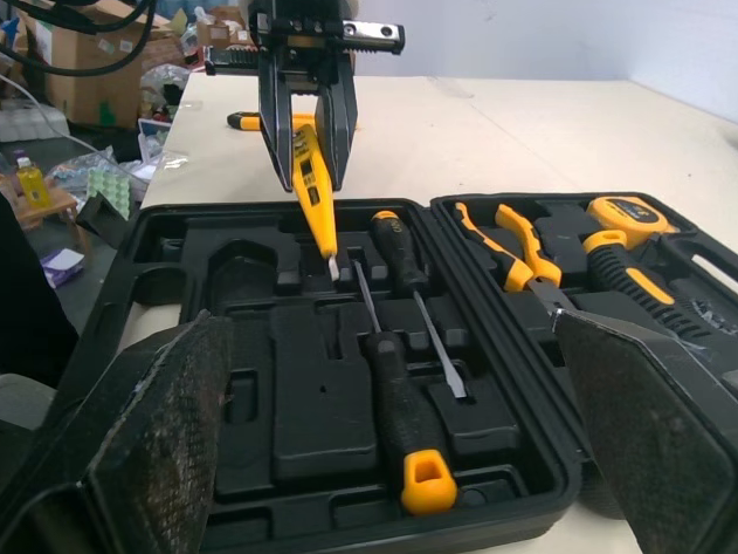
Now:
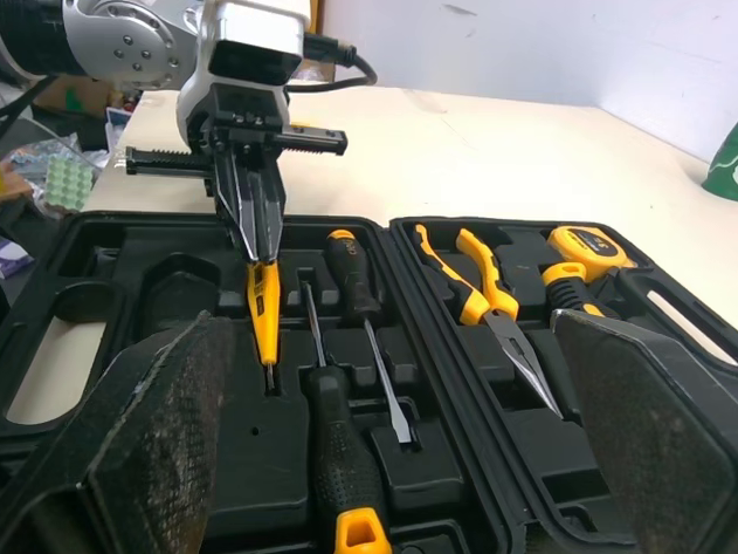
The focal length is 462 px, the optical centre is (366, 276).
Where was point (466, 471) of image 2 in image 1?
[520, 420]
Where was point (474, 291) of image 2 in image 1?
[516, 260]
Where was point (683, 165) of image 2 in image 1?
[722, 132]
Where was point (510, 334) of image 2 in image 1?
[554, 298]
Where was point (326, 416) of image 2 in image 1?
[387, 375]
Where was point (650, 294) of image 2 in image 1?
[695, 257]
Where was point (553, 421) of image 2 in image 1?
hidden
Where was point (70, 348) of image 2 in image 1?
[148, 327]
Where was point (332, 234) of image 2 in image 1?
[377, 215]
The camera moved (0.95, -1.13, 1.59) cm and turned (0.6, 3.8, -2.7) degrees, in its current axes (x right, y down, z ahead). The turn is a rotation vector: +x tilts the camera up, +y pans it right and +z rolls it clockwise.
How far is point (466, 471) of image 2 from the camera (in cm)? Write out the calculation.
In image 1: (520, 420)
Lens distortion: small
With the camera's turn undone = (520, 420) rotated by (-0.6, -3.8, 2.7) degrees = (480, 429)
Disparity in y = 429 − 471 = -42 px
Pixels from centre = 429 − 276 = 153 px
Depth = (focal length × move down − pixels from centre × move ahead) / disparity = (462 × (-1.13) − 153 × 1.59) / (-42) = (-522.06 − 243.27) / (-42) = -765.33 / (-42) = 18.2 cm
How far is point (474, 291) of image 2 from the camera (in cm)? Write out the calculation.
In image 1: (516, 260)
Lens distortion: small
With the camera's turn undone = (516, 260) rotated by (-0.6, -3.8, 2.7) degrees = (483, 271)
Disparity in y = 271 − 291 = -20 px
Pixels from centre = 271 − 276 = -5 px
Depth = (focal length × move down − pixels from centre × move ahead) / disparity = (462 × (-1.13) − (-5) × 1.59) / (-20) = (-522.06 − (-7.95)) / (-20) = -514.11 / (-20) = 25.7 cm
